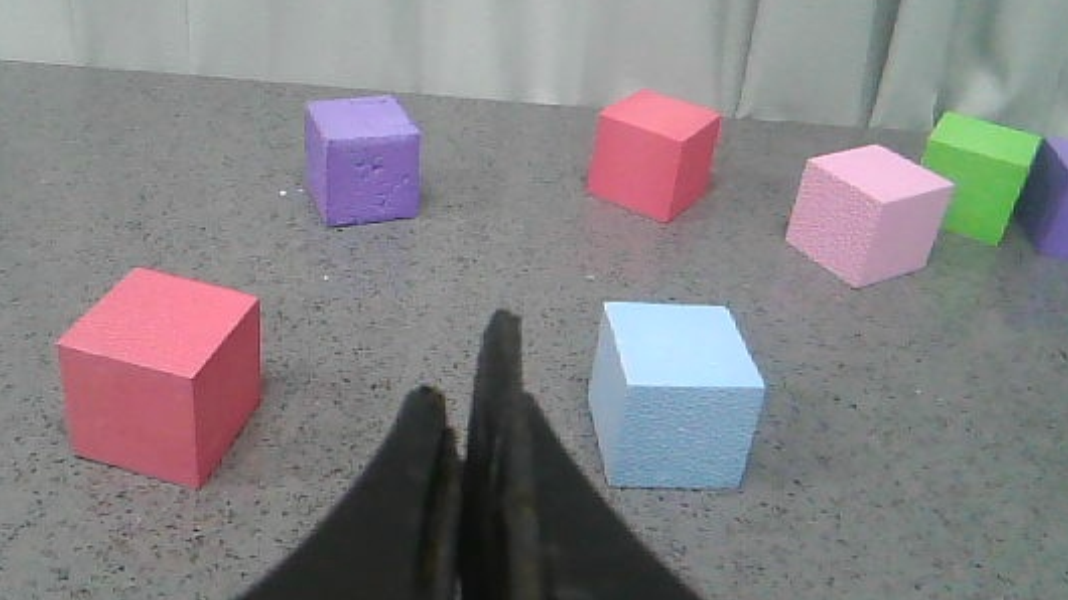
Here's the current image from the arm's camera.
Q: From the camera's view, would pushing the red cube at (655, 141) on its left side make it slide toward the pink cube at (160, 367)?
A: No
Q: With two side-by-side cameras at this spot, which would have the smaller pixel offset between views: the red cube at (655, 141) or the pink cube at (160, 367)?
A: The red cube
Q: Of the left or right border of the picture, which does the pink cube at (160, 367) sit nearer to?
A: Left
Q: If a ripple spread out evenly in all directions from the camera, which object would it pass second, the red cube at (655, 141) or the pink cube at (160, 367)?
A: The red cube
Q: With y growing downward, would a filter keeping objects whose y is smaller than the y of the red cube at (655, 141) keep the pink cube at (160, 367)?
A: No
